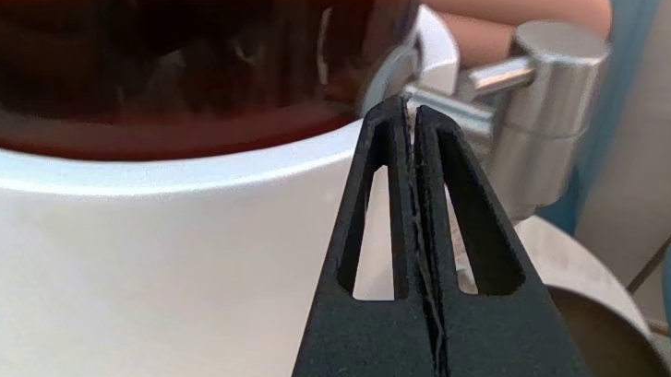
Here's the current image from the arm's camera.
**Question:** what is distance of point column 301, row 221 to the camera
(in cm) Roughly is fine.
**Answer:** 17 cm

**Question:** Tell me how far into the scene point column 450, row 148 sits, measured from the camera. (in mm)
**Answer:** 120 mm

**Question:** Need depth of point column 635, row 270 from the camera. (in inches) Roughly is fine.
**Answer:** 51 in

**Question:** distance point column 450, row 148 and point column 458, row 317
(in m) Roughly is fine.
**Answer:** 0.05 m

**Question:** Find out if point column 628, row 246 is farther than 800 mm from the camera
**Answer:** Yes

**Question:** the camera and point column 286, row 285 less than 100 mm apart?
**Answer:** No

